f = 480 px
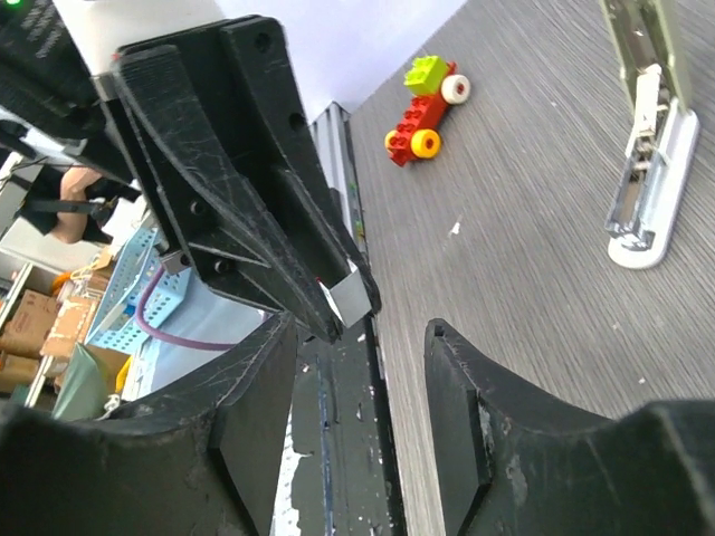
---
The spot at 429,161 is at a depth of 48.8 centimetres.
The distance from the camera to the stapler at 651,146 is 27.3 centimetres.
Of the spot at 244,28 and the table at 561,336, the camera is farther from the table at 561,336.
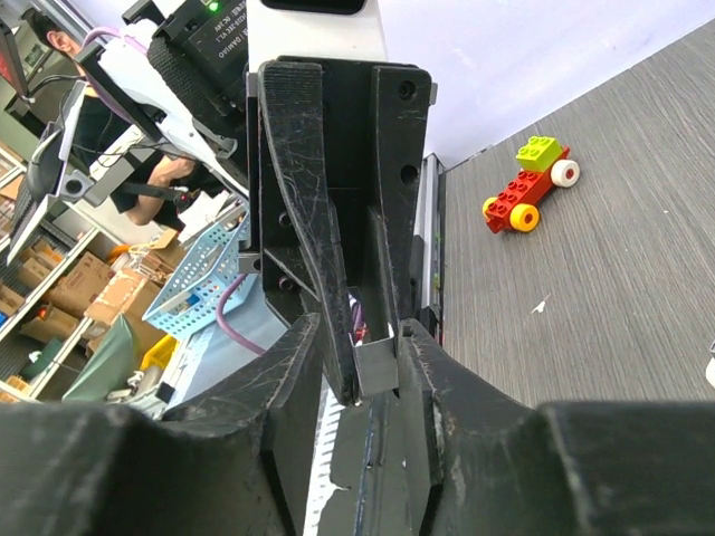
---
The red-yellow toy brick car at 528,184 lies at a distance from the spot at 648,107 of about 15.4 centimetres.
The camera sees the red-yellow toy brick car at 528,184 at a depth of 49.9 centimetres.
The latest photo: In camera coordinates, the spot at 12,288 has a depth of 357.5 centimetres.
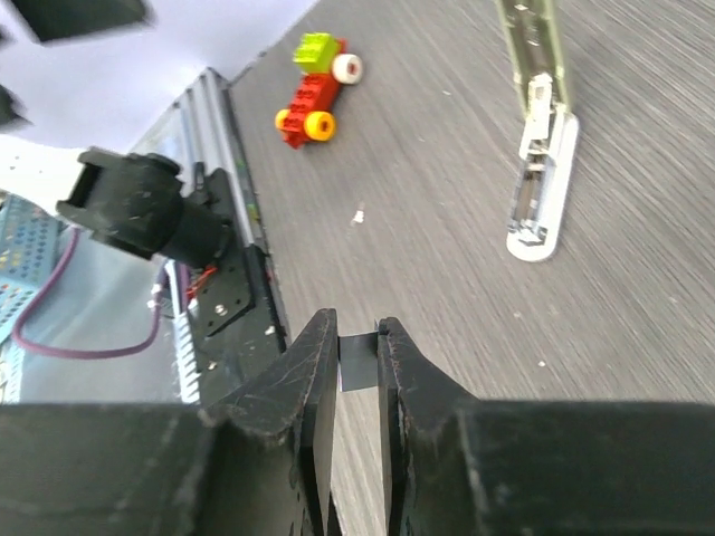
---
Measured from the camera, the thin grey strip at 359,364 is 14.1 centimetres away.
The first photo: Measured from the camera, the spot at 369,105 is 65.3 centimetres away.
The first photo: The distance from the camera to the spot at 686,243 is 26.2 centimetres.
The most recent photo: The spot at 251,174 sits 53.8 centimetres from the camera.
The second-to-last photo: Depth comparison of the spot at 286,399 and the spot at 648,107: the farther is the spot at 648,107.
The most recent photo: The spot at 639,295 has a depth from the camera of 26.6 centimetres.
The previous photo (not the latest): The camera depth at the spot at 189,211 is 156.2 centimetres.
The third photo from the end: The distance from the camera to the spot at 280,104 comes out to 19.3 centimetres.
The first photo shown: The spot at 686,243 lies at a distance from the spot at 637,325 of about 5.3 centimetres.
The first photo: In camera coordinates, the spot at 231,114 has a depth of 19.8 centimetres.
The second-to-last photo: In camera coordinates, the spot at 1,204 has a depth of 365.8 centimetres.
